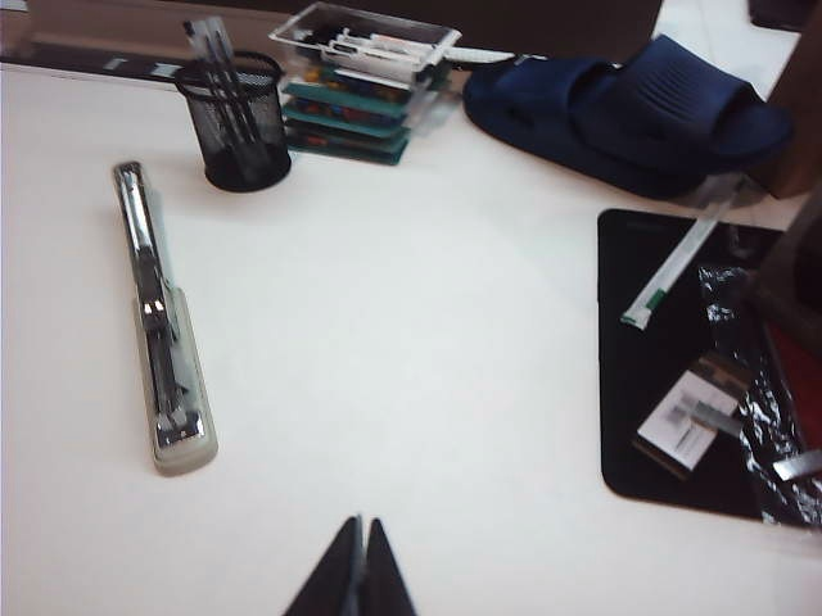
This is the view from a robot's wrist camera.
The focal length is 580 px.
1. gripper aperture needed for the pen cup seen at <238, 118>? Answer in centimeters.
Something like 7.7 cm.
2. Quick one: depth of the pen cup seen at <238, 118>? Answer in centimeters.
Approximately 50.8 cm.
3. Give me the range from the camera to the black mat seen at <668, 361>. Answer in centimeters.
Estimated at 42.8 cm.
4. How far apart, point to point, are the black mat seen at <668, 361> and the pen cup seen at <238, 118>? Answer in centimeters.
It comes to 40.3 cm.
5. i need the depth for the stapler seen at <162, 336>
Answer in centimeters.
The depth is 40.2 cm.
